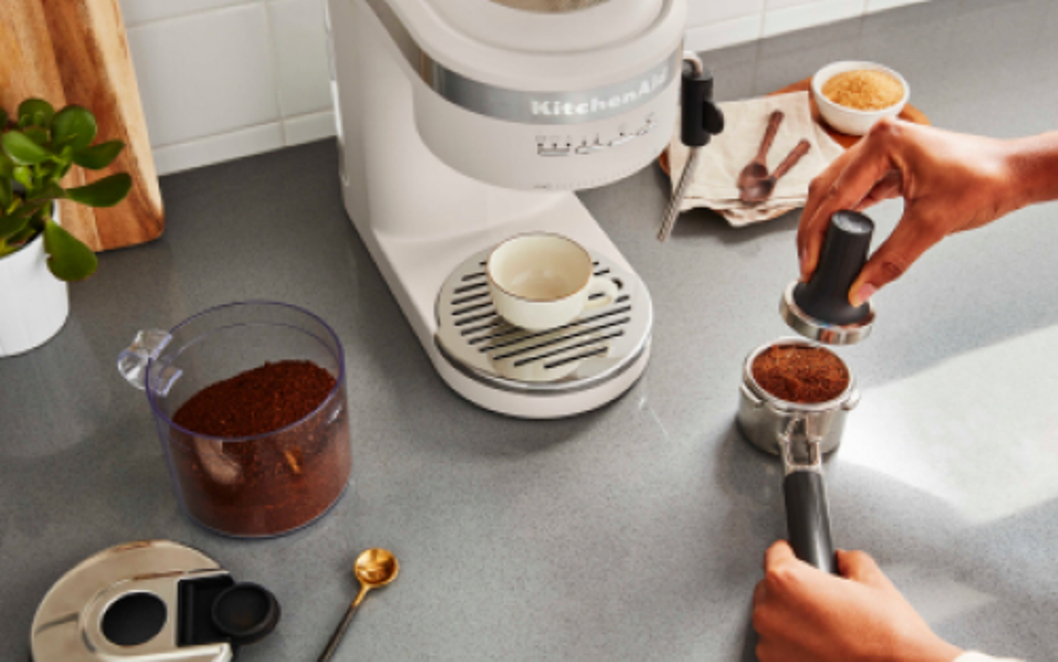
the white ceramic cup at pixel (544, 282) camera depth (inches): 42.7
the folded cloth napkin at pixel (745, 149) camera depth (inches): 49.5
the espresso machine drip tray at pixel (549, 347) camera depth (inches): 42.0
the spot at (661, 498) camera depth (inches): 40.4
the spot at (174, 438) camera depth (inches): 37.4
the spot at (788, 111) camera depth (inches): 51.2
